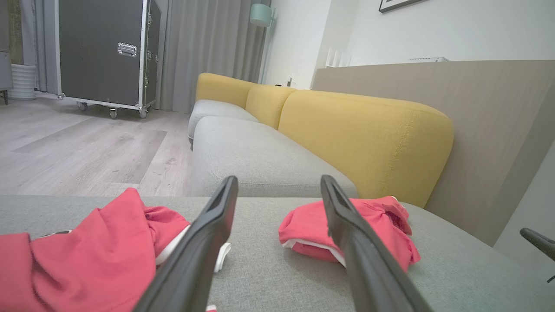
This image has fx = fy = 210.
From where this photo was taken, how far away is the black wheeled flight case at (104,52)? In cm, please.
187.1
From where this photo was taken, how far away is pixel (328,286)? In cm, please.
24.9
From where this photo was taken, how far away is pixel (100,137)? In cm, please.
157.1
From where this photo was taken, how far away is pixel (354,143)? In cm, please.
88.9
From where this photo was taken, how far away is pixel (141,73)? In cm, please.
203.7
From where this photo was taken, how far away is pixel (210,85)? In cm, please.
253.8
